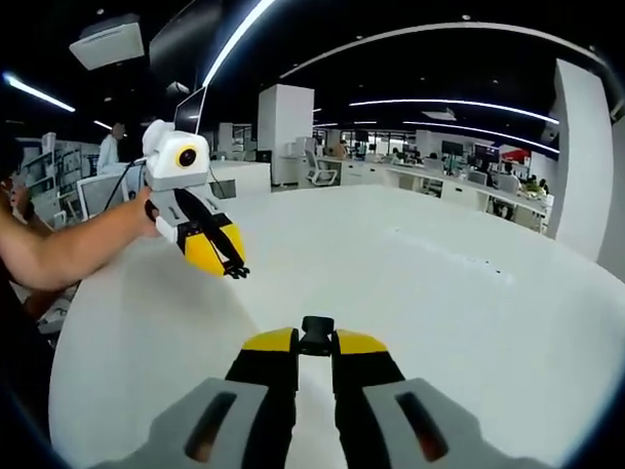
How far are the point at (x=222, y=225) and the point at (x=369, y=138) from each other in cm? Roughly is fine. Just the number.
553

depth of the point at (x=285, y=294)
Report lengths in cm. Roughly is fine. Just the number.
24

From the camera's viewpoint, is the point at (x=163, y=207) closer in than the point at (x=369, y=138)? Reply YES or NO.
YES

